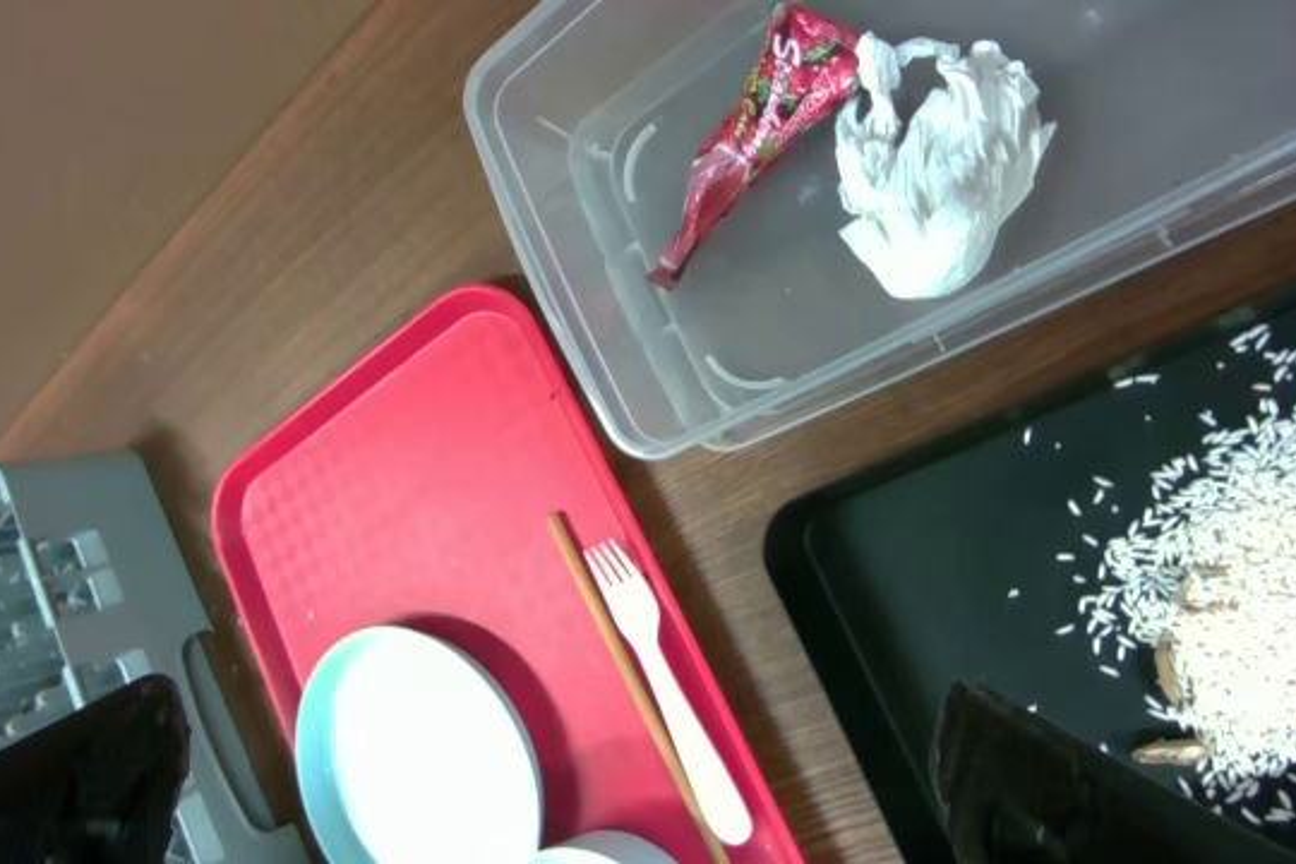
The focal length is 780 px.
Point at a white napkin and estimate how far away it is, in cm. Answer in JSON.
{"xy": [932, 190], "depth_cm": 29.8}
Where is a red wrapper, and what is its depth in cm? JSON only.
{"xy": [802, 75], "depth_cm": 34.1}
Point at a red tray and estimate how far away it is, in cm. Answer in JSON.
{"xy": [387, 502], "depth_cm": 48.6}
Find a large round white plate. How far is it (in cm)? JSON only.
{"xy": [414, 752], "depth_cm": 47.8}
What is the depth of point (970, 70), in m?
0.304
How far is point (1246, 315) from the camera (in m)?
0.282
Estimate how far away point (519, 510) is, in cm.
43.8
